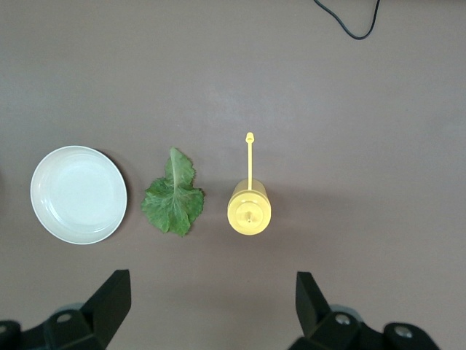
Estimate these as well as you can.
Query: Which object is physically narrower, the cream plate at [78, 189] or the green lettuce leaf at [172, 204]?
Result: the green lettuce leaf
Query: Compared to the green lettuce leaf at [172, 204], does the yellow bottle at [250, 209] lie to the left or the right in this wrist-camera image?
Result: right
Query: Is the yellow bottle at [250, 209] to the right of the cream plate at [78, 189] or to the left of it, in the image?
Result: right
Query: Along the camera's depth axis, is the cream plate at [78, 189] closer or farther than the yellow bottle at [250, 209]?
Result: farther
